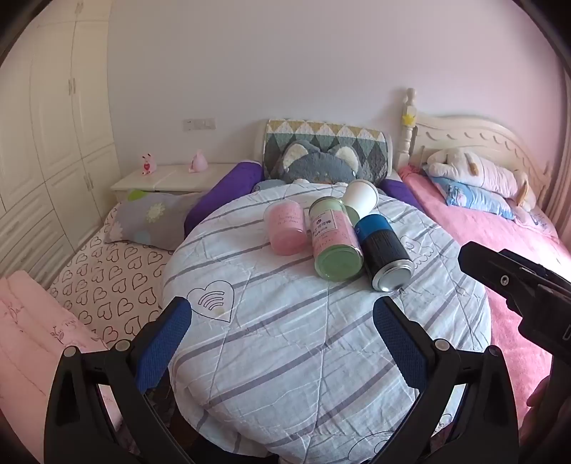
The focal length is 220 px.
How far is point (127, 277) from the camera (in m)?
0.824
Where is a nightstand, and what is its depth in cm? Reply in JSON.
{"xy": [175, 179], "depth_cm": 125.0}
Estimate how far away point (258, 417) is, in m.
0.153
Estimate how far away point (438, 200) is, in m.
0.863
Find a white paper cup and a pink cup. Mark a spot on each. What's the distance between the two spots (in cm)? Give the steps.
White paper cup: pixel (361, 195), depth ~ 40.2 cm
Pink cup: pixel (284, 218), depth ~ 33.0 cm
Offset across the image ~ 15.9 cm
Depth offset = 40.2 - 33.0 = 7.2 cm
Straight-line distance = sqrt(offset across the image**2 + depth offset**2) = sqrt(15.9**2 + 7.2**2) = 17.5 cm
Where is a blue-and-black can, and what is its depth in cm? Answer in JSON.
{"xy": [389, 266], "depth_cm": 25.2}
